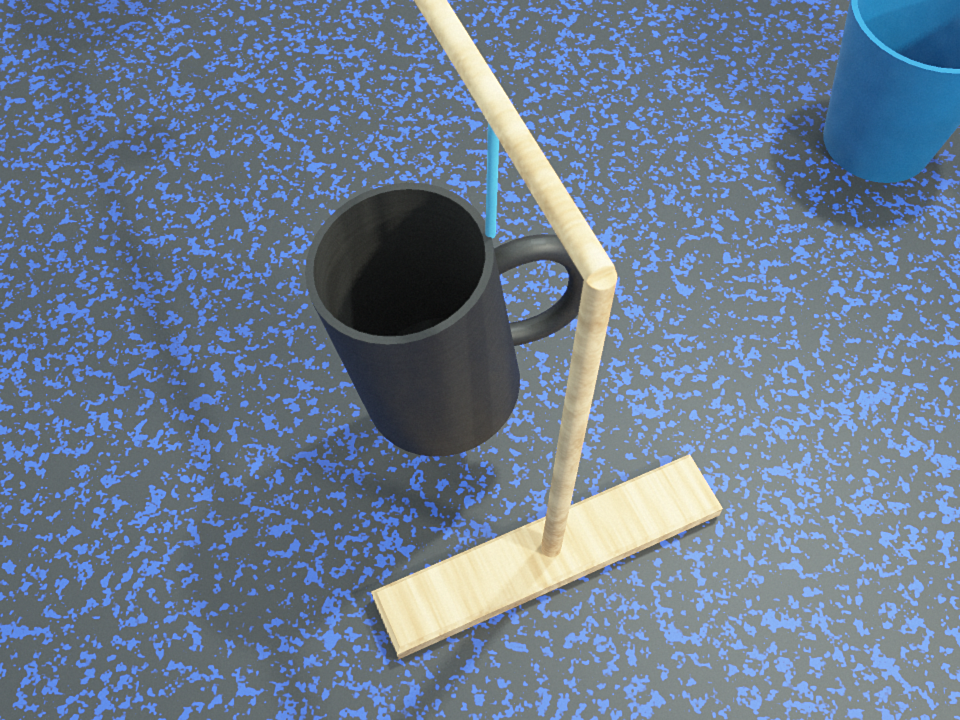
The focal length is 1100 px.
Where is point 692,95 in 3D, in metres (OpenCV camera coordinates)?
(0.124, -0.154, 0.643)

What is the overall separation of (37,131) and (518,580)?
37.8 centimetres

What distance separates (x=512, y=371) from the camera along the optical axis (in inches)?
17.83

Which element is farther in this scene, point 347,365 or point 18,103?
point 18,103

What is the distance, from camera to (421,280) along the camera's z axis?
1.525ft

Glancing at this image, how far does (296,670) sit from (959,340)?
1.192 ft

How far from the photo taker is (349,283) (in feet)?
1.433

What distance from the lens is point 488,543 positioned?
492 millimetres

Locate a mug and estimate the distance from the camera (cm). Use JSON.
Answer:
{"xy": [414, 286], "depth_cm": 46.8}

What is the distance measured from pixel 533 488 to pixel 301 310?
0.153m

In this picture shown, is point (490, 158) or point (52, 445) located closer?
point (490, 158)

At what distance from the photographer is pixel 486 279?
0.386 m

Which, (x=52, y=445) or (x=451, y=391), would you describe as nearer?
(x=451, y=391)

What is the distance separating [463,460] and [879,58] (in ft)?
0.919

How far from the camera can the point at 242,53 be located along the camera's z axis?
25.86 inches

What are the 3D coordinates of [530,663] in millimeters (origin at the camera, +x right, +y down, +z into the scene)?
(22, 131, 476)

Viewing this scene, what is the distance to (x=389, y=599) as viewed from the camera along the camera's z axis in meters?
0.478

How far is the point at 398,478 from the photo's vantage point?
20.45 inches
